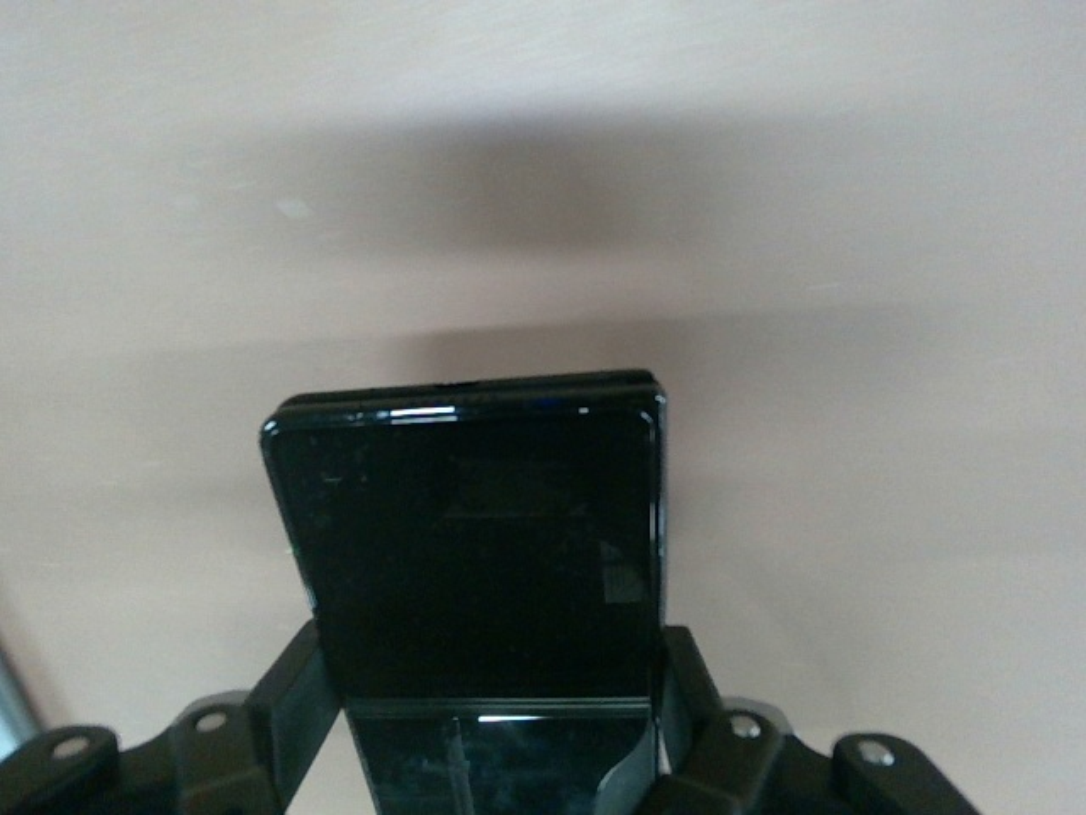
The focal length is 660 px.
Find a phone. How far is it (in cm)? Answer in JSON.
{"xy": [472, 522], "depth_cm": 12.1}
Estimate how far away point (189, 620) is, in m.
0.227
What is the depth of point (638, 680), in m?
0.135
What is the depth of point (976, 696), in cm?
22.6
